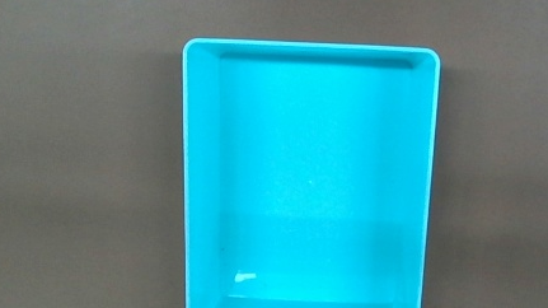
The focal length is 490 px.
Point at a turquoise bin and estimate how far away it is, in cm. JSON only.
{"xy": [310, 135], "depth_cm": 57.1}
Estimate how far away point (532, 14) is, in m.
0.548
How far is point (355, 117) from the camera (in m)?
0.567
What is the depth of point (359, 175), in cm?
57.8
